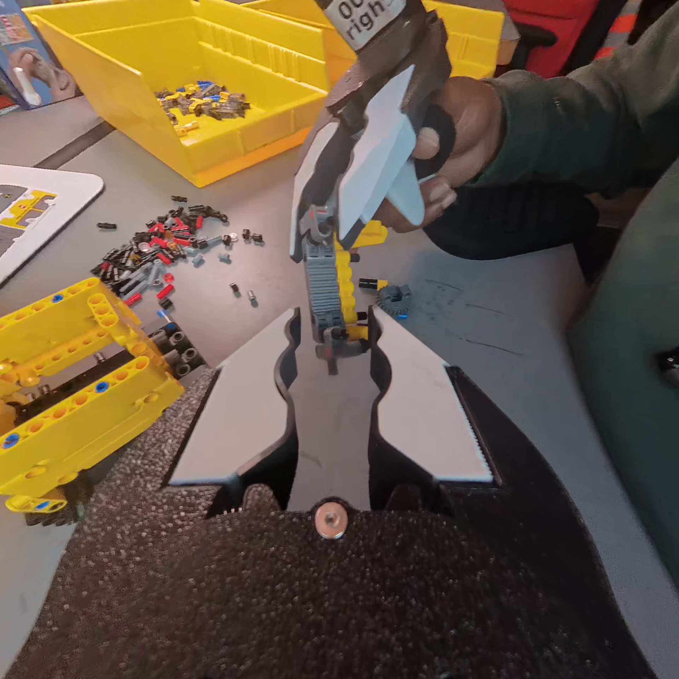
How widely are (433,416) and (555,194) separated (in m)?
0.339

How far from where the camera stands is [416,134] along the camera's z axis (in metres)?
0.137

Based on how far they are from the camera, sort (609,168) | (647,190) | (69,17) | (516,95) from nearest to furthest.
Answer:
1. (516,95)
2. (609,168)
3. (647,190)
4. (69,17)

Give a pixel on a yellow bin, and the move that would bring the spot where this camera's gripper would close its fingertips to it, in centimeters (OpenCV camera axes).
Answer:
(184, 92), offset (-25.1, -38.4, 30.6)

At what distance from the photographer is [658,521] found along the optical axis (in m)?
0.151

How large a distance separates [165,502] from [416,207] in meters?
0.174

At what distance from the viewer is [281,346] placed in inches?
4.10

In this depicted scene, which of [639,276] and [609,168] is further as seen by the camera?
[609,168]

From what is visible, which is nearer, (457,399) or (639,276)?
(457,399)

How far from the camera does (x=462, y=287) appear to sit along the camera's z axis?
252 millimetres

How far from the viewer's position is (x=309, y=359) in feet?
0.689

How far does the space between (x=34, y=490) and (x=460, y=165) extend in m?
0.321

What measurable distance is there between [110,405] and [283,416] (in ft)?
0.314

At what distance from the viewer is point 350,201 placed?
0.127m

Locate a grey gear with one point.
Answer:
[393, 295]

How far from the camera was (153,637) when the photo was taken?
0.129 ft

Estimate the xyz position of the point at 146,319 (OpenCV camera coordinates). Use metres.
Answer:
(-0.153, -0.016, 0.225)

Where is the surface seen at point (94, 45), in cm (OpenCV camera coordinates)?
(-32.3, -38.8, 37.5)

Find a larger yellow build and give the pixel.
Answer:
(73,386)

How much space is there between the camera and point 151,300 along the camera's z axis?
0.771 ft
